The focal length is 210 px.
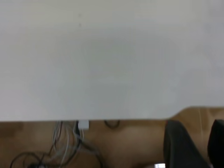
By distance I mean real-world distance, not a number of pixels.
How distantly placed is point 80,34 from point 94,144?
994mm

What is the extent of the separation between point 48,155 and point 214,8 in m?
1.238

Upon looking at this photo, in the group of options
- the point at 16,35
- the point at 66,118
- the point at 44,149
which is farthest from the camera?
the point at 44,149

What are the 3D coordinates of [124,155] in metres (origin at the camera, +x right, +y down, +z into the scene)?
(0.060, 0.432, 1.344)

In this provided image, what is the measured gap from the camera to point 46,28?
50.1 cm

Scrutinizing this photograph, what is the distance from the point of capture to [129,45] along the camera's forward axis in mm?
490

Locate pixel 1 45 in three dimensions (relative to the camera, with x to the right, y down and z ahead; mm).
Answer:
(-257, -95, 495)

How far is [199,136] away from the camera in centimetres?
119.1

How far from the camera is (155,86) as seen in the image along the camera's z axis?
470 mm

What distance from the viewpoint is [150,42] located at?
0.490 meters

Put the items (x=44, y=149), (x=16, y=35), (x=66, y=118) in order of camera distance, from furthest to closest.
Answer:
1. (x=44, y=149)
2. (x=16, y=35)
3. (x=66, y=118)

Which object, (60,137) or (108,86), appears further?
(60,137)

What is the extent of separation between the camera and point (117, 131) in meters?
1.369

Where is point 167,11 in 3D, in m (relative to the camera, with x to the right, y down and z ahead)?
(0.124, -0.175, 0.503)

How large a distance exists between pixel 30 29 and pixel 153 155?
1.099 m

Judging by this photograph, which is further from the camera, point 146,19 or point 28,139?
point 28,139

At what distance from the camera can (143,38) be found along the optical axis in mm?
492

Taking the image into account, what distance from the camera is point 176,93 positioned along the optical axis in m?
0.467

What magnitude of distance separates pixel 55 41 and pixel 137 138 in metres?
1.008

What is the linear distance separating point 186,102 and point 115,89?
15.6 cm

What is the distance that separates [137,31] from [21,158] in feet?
3.995

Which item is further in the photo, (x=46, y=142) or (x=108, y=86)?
(x=46, y=142)

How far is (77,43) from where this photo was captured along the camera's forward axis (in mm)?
493
